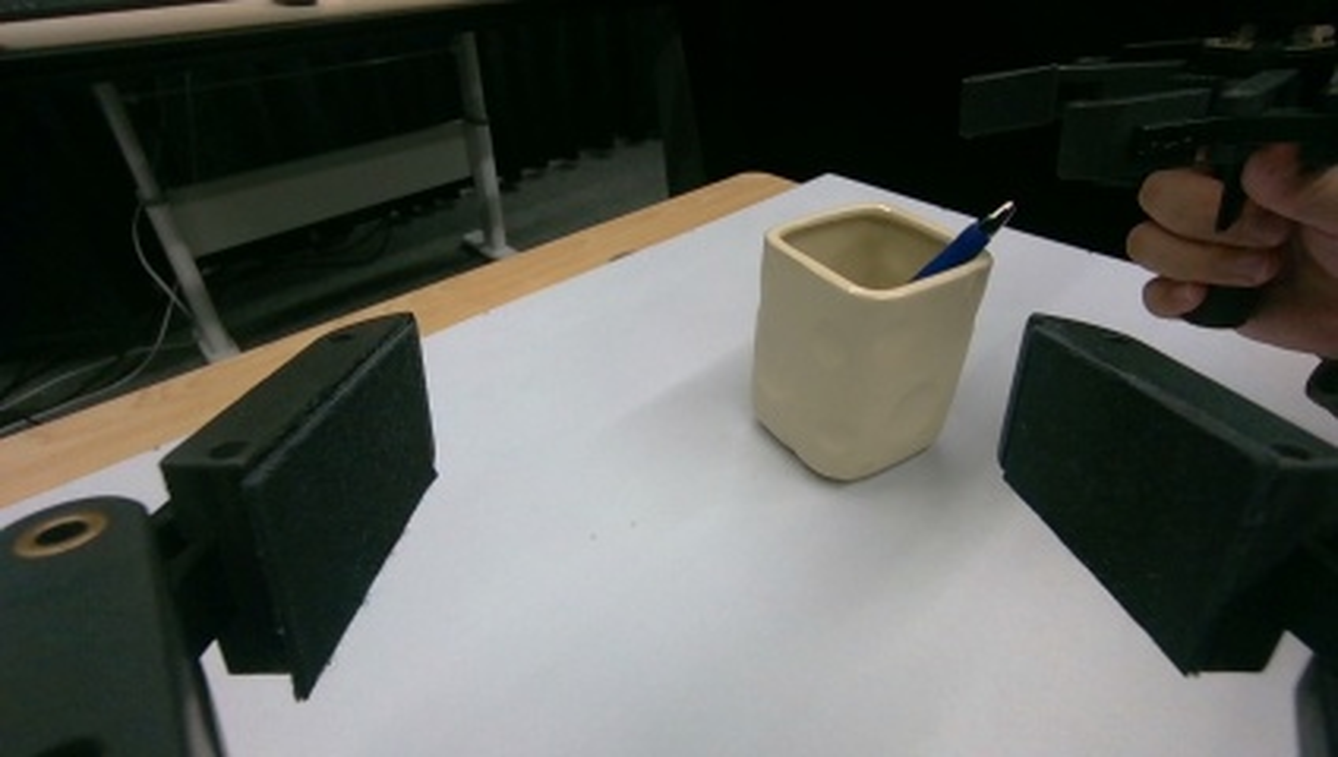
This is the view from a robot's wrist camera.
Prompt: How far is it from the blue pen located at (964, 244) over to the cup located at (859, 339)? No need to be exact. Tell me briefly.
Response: It comes to 3 inches.

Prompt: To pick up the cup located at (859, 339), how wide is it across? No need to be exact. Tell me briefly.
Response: 4 inches or so.

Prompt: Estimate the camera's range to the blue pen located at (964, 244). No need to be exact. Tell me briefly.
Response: It's about 12 inches away.

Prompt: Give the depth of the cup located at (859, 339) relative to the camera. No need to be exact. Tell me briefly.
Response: It's 11 inches away.

